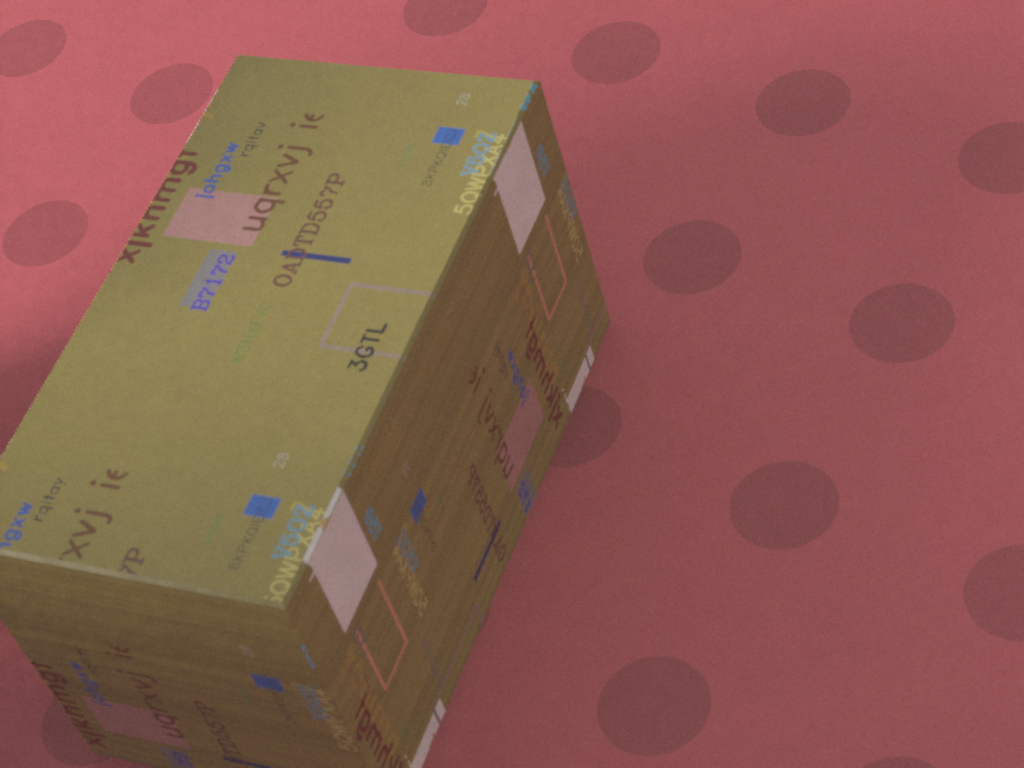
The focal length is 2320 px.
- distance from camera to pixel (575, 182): 537mm.
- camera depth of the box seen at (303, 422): 409mm.
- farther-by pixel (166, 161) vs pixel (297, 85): 107mm.
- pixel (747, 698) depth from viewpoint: 438mm.
